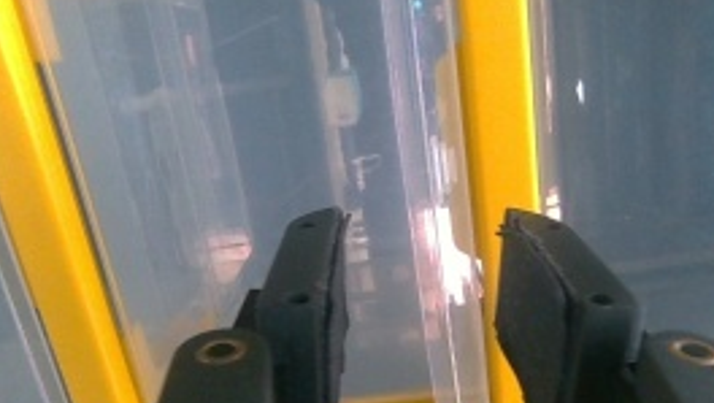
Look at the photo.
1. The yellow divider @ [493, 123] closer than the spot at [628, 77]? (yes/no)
yes
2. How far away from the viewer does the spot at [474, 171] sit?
Roughly 10.5 centimetres.
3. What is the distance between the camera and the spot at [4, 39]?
I'd say 11.4 centimetres.
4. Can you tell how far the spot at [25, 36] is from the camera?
Maybe 11.9 centimetres.
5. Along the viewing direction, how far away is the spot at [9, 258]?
Looks like 12.3 centimetres.
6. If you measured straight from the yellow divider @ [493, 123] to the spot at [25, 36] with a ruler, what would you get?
It's about 9.3 centimetres.
